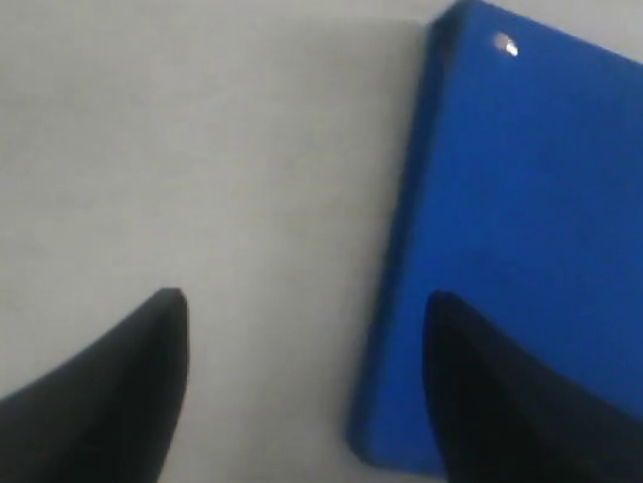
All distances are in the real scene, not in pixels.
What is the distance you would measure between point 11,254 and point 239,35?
9.3cm

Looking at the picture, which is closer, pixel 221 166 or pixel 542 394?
pixel 542 394

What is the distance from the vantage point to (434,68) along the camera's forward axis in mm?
194

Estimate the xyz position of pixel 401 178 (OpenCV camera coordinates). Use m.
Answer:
(0.026, -0.021, 0.195)

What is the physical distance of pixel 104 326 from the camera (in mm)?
158

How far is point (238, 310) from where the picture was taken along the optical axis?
170mm

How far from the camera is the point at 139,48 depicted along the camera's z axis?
0.176m

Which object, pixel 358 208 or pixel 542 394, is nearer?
pixel 542 394

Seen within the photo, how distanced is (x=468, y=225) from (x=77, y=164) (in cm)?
11.3

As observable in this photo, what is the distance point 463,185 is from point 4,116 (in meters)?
0.131

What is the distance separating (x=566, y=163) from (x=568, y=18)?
0.257 feet

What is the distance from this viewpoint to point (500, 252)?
0.179m

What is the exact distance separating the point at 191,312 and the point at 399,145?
0.087 meters

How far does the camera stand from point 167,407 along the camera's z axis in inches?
4.19

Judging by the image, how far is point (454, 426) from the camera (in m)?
0.106

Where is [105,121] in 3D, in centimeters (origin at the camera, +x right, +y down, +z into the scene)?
(-6.2, -3.4, 16.9)

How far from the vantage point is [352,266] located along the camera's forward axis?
0.603 feet

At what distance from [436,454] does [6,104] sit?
0.151 meters

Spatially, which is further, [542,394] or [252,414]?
[252,414]

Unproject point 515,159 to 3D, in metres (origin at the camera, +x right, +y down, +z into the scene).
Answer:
(0.061, -0.025, 0.184)

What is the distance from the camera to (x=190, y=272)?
16.8 centimetres
